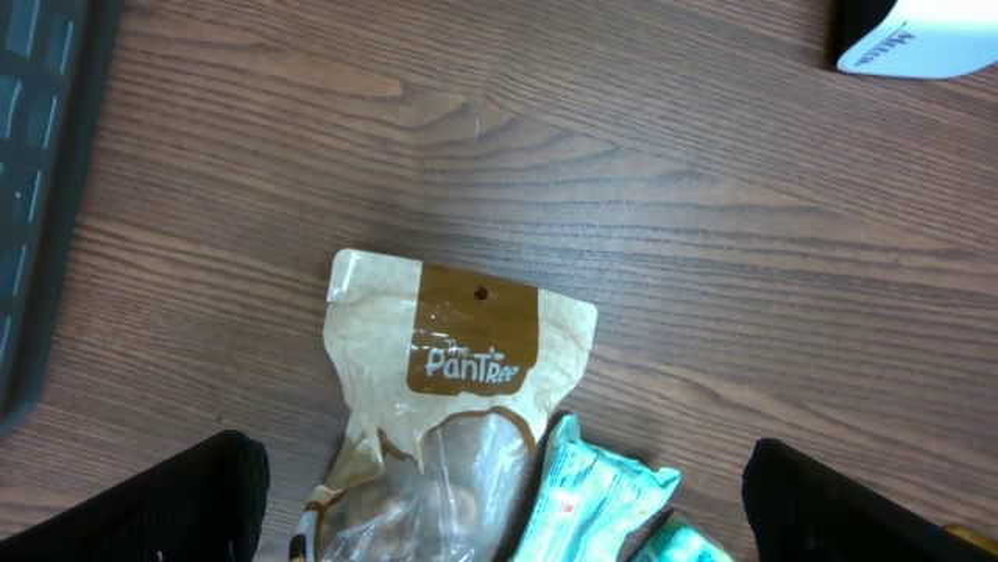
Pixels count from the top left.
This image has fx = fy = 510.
**Question:** If y counts upward from the bottom of the image, does max(y of the pantree pouch seen at <459, 345>, y of the teal wrapper seen at <601, 494>) equal the y of the pantree pouch seen at <459, 345>?
**Answer:** yes

**Question:** A graduated filter darkens the photo progressively toward its bottom edge. Which of the pantree pouch seen at <459, 345> or the teal wrapper seen at <601, 494> gets darkened more?
**Answer:** the teal wrapper

